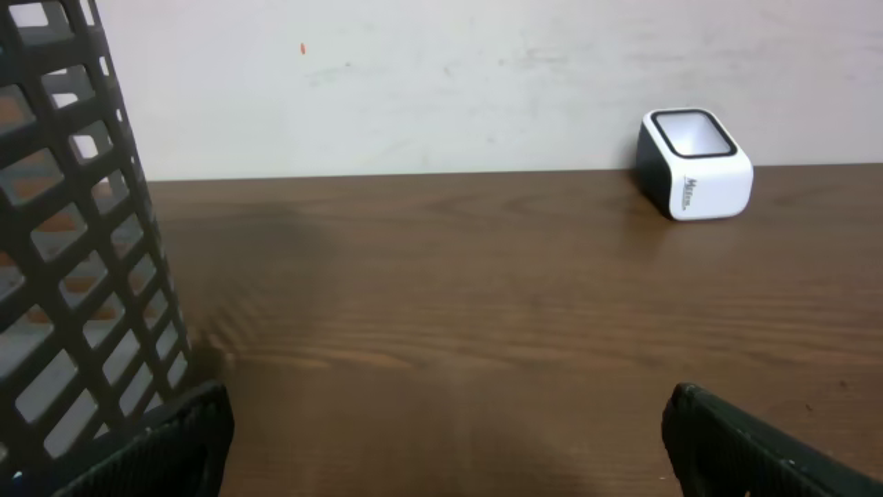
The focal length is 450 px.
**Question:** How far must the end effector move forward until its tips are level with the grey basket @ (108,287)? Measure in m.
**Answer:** 0.097 metres

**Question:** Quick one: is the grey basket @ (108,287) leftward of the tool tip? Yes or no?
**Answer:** yes

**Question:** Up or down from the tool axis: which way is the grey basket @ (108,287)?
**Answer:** down

